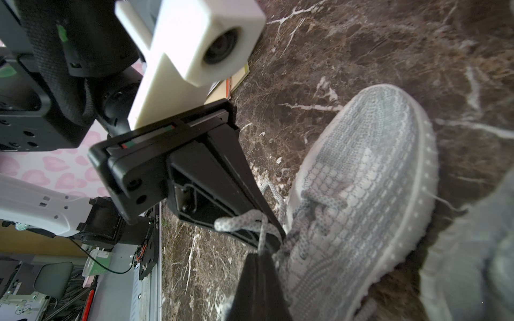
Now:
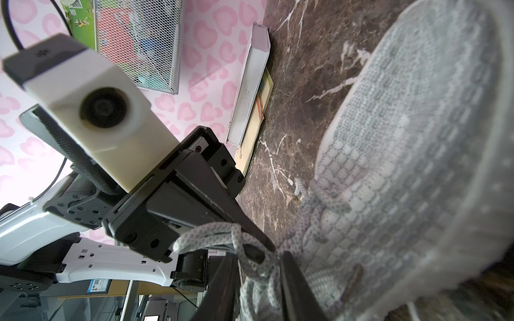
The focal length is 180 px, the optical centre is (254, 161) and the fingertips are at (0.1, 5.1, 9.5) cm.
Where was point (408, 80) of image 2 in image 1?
[368, 128]
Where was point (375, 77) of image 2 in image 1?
[349, 122]
